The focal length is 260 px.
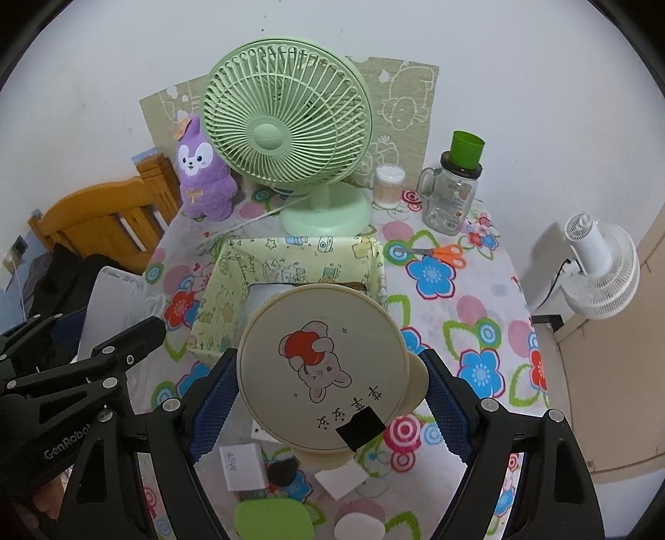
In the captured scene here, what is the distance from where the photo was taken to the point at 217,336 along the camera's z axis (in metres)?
0.27

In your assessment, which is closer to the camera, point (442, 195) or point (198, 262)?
point (442, 195)

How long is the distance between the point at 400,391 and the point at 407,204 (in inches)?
18.13

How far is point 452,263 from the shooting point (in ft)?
1.30

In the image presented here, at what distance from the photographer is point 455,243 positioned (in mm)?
424

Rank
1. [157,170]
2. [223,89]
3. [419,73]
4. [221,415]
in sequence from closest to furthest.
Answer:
[221,415] < [223,89] < [419,73] < [157,170]

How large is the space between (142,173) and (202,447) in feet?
2.02

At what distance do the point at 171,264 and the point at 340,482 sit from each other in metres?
0.45

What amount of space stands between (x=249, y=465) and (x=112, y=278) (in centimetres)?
22.8

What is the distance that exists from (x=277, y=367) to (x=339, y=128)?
0.23 m

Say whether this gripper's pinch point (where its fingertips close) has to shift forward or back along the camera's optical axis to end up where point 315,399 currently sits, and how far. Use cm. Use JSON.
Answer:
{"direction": "back", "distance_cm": 3.2}

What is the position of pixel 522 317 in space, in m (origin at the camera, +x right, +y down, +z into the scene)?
(0.314, 0.054, 0.330)

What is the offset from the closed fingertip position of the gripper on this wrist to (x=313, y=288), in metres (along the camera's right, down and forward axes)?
(-0.009, -0.035, -0.020)

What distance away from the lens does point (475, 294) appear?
360mm

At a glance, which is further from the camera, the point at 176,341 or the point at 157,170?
the point at 157,170

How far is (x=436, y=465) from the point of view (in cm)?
22.7

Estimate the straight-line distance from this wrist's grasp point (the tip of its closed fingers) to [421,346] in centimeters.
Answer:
22.8

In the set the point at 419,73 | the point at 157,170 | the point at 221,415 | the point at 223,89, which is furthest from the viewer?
the point at 157,170

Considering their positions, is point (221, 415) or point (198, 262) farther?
point (198, 262)

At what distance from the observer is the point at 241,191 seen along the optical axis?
53.9cm

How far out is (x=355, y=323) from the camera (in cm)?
10.4

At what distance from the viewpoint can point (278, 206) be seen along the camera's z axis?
498 mm

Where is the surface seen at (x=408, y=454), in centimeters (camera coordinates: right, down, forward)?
(9.1, 19.8, 23.9)

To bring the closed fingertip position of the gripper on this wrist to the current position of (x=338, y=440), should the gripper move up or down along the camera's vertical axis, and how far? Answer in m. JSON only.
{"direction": "down", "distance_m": 0.028}

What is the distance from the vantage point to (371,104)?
21.6 cm

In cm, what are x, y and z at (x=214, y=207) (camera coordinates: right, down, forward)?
(-23.1, -15.2, 45.5)

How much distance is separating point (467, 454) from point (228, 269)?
1.011ft
